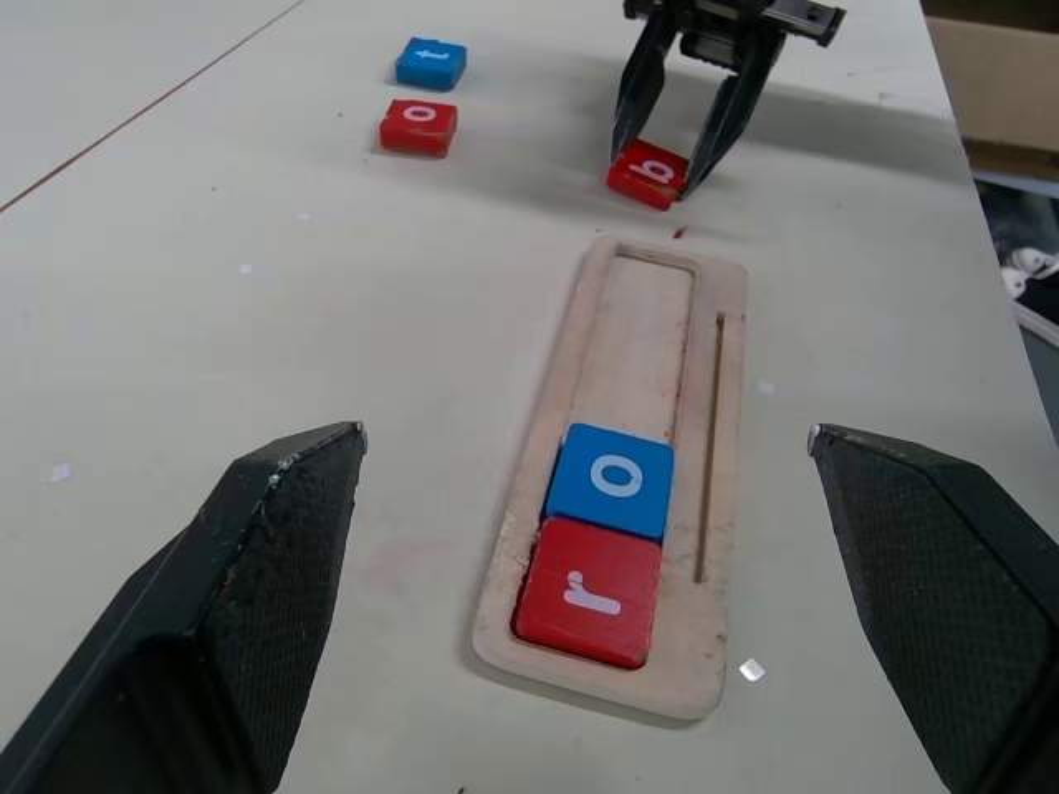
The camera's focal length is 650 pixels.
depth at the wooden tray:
21.9 cm.
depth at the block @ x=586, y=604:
15.3 cm.
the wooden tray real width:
6.1 cm.
